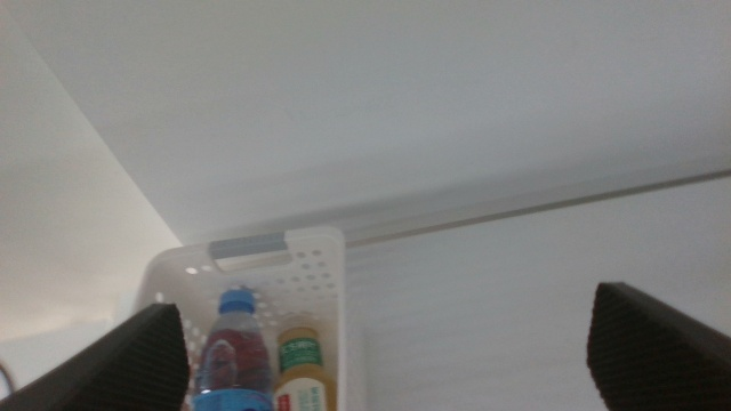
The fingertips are 37 centimeters off the work surface.
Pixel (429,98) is 16 centimeters above the work surface.
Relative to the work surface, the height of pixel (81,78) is 27 centimeters.
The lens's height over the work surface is 48 centimeters.
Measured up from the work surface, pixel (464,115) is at 13 centimeters.
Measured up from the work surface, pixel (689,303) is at 0 centimeters.
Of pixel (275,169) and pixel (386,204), pixel (275,169) is higher.
